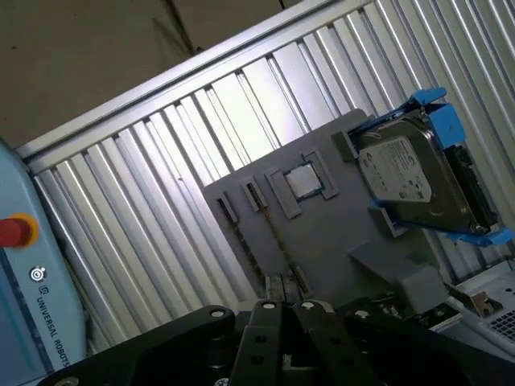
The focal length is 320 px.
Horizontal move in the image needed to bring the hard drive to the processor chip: left.
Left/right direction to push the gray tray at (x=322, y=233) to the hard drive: right.
